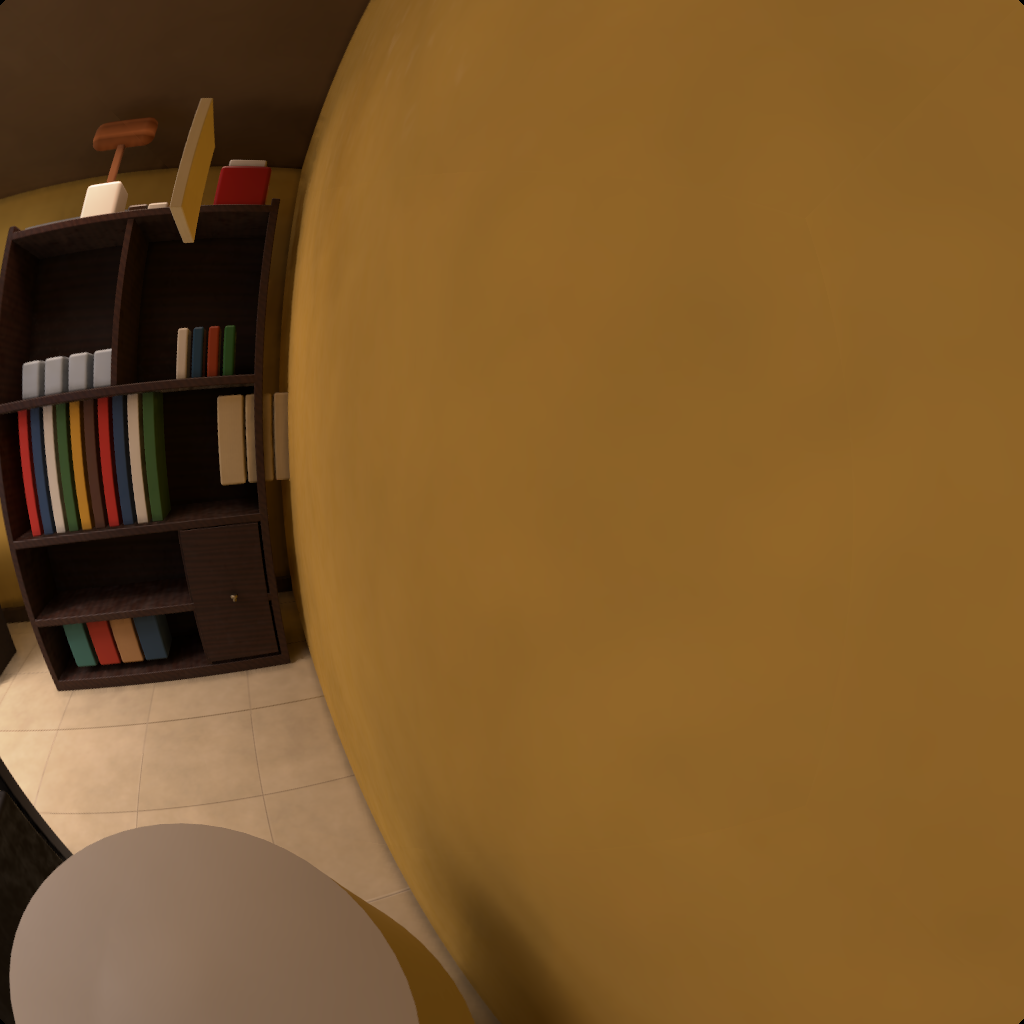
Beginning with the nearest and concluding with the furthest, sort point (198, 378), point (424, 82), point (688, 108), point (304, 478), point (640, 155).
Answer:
1. point (688, 108)
2. point (640, 155)
3. point (424, 82)
4. point (304, 478)
5. point (198, 378)

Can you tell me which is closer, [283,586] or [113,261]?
[113,261]

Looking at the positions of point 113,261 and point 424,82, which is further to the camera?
point 113,261

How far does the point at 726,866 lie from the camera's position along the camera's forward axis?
0.115 meters

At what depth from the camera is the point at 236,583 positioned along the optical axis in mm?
1564

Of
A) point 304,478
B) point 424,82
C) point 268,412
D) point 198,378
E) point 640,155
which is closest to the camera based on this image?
point 640,155

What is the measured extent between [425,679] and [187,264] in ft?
6.932

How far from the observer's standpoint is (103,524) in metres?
1.203

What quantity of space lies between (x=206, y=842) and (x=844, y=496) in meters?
0.486

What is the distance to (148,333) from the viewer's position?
1.336 meters

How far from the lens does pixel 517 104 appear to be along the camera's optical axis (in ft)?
0.570

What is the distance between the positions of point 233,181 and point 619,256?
200.0 centimetres

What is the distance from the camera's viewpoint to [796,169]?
77 mm

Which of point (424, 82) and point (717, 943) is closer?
point (717, 943)

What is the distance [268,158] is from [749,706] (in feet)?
9.944

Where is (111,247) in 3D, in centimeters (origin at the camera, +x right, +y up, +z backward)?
(-180.7, 119.3, -108.8)

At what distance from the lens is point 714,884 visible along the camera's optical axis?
0.389ft

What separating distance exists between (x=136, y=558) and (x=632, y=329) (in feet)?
7.595

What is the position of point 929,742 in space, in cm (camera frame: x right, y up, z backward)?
(10.8, -6.0, -6.3)

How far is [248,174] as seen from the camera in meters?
1.173

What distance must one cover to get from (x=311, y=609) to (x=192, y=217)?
4.049 ft

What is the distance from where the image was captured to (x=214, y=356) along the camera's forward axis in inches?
55.29

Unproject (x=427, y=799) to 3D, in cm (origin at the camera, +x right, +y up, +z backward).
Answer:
(-10.5, -35.7, -45.0)
